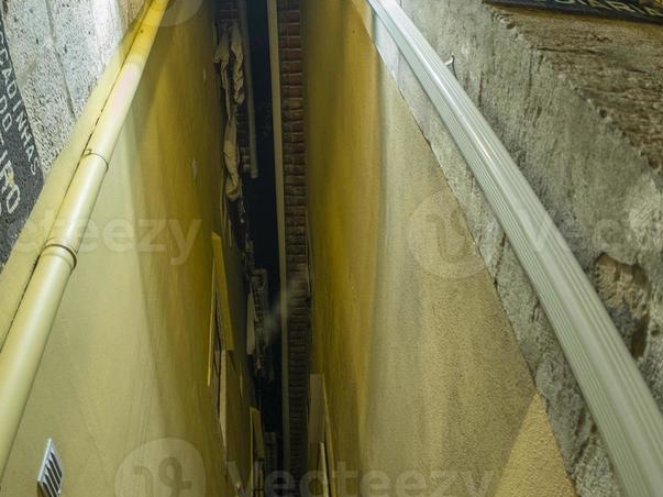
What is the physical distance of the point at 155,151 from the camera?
3957mm

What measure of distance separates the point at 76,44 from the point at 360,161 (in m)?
2.32

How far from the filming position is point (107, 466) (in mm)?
2728

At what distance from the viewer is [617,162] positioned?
55.2 inches

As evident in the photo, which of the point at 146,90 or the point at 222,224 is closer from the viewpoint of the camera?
the point at 146,90

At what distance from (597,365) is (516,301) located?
0.47 m

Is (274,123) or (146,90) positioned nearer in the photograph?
(146,90)

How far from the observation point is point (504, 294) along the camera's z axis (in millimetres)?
1845

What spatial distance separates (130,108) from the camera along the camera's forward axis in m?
2.99

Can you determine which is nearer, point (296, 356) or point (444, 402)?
point (444, 402)

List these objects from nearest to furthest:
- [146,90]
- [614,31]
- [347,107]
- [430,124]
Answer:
[614,31]
[430,124]
[146,90]
[347,107]

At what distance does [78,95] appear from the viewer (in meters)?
2.43

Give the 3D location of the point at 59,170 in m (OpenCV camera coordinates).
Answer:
(-0.97, -0.27, 2.22)

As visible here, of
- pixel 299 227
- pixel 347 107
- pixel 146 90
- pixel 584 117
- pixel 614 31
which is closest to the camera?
pixel 584 117

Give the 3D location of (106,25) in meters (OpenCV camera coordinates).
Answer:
(-1.01, -0.98, 2.83)

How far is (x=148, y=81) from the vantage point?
12.2ft

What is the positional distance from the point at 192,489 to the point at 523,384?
3.31m

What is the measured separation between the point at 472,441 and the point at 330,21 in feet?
12.6

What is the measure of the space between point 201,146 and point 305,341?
14.7 ft

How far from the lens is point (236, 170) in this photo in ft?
24.7

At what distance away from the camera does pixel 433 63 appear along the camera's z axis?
2275 millimetres

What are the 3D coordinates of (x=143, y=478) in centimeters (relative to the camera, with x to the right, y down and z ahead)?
(-101, 123, 337)

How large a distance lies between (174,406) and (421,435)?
1.97 meters
